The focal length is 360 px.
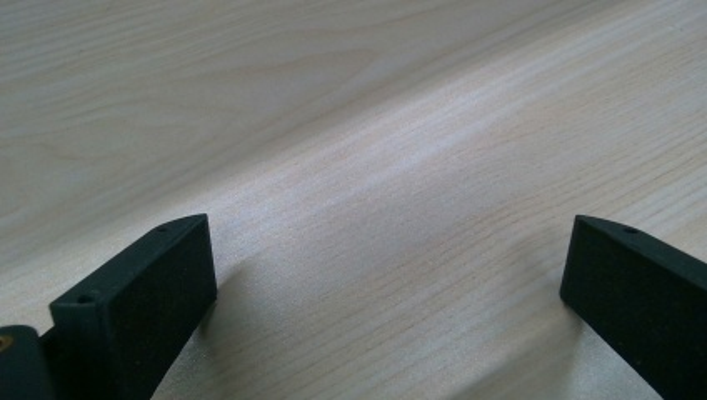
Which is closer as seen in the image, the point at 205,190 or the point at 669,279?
the point at 669,279

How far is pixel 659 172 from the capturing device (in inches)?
5.91

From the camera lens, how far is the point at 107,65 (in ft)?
0.60

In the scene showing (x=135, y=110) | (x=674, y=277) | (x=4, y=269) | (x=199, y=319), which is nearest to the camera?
(x=674, y=277)

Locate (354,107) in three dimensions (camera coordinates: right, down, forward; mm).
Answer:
(0, -43, 168)

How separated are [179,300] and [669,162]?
0.19m

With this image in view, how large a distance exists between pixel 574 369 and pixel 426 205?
7.3 centimetres

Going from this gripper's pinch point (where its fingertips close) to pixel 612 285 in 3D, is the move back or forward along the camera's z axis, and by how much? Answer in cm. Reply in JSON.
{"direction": "back", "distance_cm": 3.3}

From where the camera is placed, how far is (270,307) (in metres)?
0.13

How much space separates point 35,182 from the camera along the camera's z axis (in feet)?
0.49

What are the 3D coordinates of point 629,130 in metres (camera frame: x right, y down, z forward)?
(0.123, -0.031, 0.160)

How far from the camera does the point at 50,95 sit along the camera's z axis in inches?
6.86

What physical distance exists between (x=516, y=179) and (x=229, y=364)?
0.13 meters

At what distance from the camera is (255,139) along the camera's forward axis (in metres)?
0.16

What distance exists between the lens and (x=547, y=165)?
0.499 ft

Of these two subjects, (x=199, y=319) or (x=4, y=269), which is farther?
(x=4, y=269)

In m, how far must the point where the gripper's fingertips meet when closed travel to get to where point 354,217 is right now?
0.03

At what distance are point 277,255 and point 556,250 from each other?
0.341 feet

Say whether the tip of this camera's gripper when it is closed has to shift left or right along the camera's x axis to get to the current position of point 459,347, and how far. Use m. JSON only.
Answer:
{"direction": "right", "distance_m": 0.025}

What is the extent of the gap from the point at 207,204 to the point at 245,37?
10.0 cm

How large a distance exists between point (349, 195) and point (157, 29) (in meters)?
0.15

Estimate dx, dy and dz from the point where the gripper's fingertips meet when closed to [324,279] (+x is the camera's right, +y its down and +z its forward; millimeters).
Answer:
(-20, 21, 17)

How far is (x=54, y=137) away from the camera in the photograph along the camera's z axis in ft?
0.53

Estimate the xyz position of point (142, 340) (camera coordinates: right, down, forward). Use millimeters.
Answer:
(-40, 26, 67)

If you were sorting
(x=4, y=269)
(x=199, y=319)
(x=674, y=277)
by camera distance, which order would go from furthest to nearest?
(x=4, y=269), (x=199, y=319), (x=674, y=277)

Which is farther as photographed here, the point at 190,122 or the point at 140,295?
the point at 190,122

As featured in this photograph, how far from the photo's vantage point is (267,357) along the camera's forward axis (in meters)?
0.12
